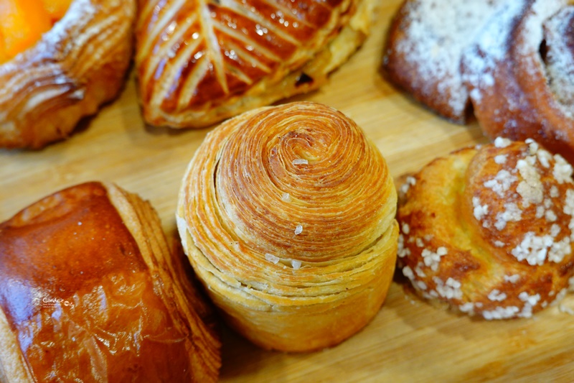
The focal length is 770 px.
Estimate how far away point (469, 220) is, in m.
0.292
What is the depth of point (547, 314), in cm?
30.2
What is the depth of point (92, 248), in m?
0.266
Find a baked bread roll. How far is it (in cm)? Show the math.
Location: (290, 225)
Edges: (265, 107), (318, 348)
Apparent span = sqrt((318 - 265)^2 + (348 - 107)^2) = 247 px
Actual span ≈ 8.3 cm
Distance from the camera = focal length * actual span / apparent span = 770 * 8.3 / 247 = 25.9 cm
